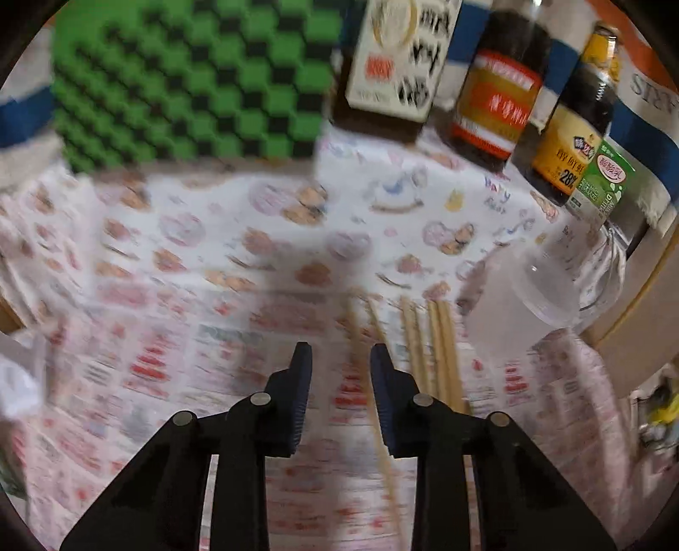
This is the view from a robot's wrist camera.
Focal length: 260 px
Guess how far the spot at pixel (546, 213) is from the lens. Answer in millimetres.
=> 182 millimetres.
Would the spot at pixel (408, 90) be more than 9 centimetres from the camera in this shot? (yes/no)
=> Yes.
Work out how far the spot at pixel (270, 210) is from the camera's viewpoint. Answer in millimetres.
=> 171 millimetres.
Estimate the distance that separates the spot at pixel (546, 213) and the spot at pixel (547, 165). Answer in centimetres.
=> 5.4 centimetres.
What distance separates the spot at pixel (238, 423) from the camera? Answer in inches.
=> 2.6 inches.
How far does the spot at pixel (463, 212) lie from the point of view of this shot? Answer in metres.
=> 0.184 metres.
